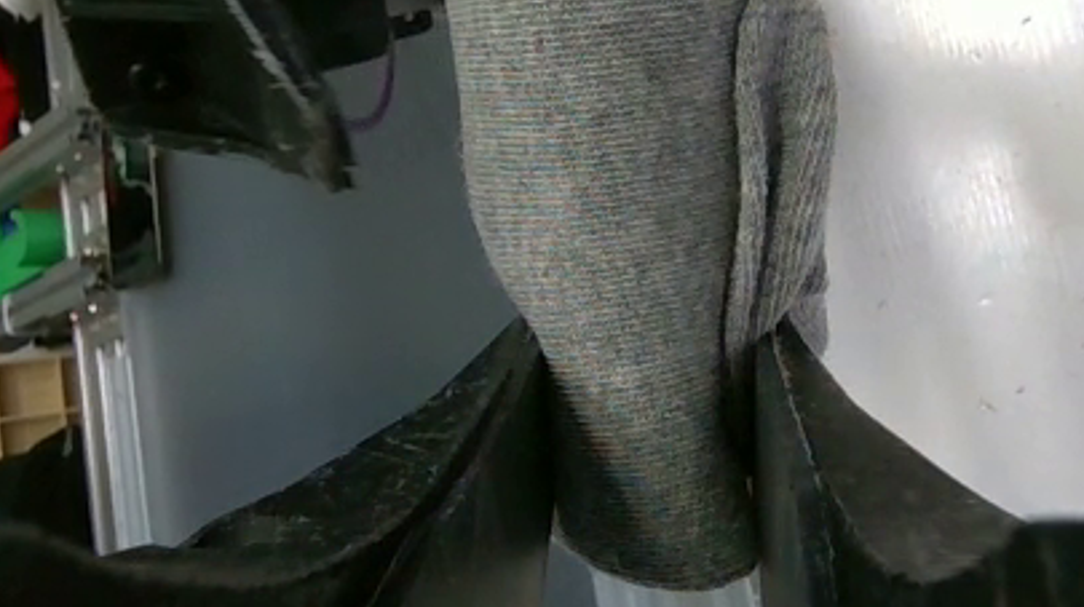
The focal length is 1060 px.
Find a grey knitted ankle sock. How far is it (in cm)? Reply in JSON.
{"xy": [638, 30], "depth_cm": 11.6}
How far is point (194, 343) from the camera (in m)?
0.725
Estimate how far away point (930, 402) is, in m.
0.420
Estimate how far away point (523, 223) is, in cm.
12.4
